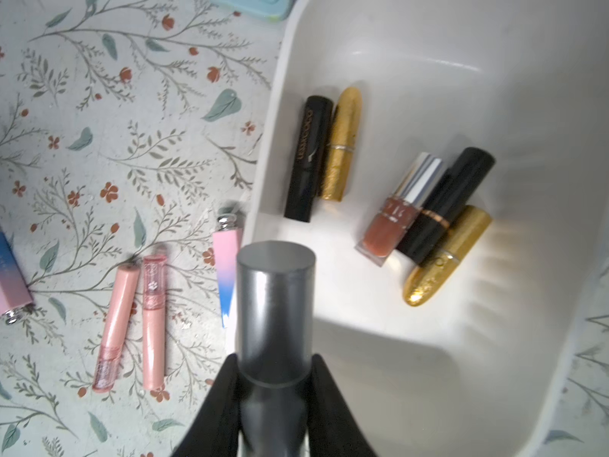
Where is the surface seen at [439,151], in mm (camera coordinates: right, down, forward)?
(96, -52, 195)

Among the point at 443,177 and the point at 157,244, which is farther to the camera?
the point at 157,244

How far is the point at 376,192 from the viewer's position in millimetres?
198

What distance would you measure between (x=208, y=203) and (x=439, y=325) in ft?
0.654

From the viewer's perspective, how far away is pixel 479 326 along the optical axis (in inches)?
7.66

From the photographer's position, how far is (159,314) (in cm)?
20.2

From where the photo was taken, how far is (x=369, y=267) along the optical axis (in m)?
0.203

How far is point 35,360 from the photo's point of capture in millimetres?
219

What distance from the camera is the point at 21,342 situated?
0.716 ft

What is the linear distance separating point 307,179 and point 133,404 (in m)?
0.243

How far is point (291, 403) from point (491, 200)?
191 mm

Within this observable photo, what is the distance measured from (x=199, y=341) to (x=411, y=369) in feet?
0.562

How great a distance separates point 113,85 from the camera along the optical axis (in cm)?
20.1

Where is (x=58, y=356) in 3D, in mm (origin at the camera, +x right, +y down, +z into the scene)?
(-231, 112, 219)

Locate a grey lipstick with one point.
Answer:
(274, 300)

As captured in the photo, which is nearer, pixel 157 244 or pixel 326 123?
pixel 326 123

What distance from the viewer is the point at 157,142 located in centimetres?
20.3

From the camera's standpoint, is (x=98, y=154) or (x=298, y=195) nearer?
(x=298, y=195)
